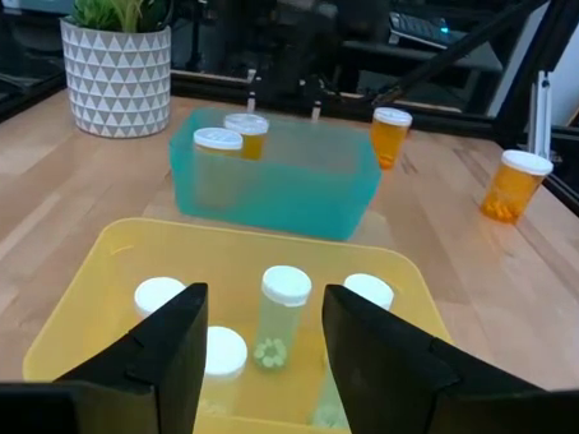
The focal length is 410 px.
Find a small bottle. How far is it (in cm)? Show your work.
Position in the image: (286, 281)
Endpoints: (260, 315), (298, 320)
Apparent size = √((298 - 260)² + (320 - 315)²) = 38 px
True size ≈ 2.1 cm
Depth = focal length · true size / apparent size = 410 · 2.1 / 38 = 22.7 cm
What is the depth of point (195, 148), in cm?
37.9
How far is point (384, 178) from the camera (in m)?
0.51
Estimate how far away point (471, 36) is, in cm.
60.5
